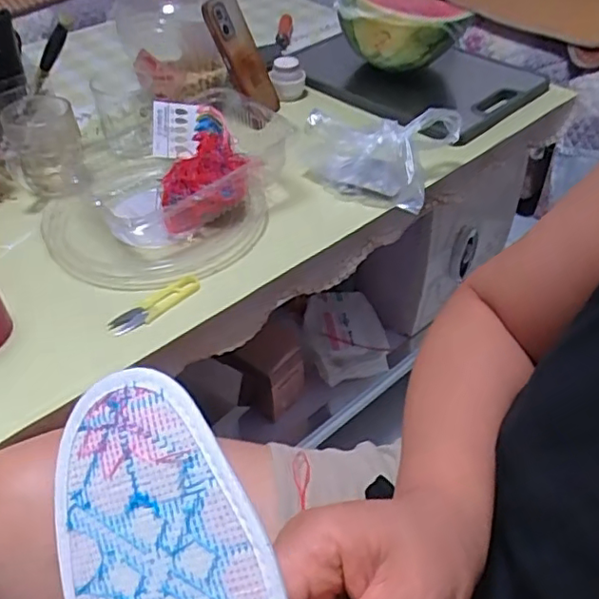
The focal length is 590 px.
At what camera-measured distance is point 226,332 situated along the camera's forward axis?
1.880 feet

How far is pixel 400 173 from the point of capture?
2.184ft

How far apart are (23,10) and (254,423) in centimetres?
129.2

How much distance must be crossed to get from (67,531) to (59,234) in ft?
1.577

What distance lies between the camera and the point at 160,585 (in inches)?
7.85

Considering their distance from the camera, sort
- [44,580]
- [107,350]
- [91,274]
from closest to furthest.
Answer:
1. [44,580]
2. [107,350]
3. [91,274]

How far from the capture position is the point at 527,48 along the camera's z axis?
1265mm

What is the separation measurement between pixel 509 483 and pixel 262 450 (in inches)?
8.91

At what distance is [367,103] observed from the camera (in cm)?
101.9

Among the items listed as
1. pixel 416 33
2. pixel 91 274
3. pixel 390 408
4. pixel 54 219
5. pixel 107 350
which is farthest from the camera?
pixel 390 408

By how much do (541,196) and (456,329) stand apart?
1.076 meters

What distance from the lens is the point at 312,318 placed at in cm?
96.3

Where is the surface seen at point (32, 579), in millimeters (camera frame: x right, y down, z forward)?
(-168, 176, 372)

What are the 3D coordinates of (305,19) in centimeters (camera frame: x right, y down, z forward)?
(1.2, -54.0, 113.8)

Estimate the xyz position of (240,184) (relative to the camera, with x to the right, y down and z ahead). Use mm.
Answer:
(-63, -122, 628)

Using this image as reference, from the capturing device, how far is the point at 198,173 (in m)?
0.628

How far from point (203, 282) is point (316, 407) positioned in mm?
384

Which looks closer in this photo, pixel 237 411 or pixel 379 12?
pixel 237 411

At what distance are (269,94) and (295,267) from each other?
0.354 m

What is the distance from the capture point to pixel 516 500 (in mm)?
292

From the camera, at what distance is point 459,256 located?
3.032 feet

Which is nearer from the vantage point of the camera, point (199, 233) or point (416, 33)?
point (199, 233)

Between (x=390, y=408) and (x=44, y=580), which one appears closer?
(x=44, y=580)
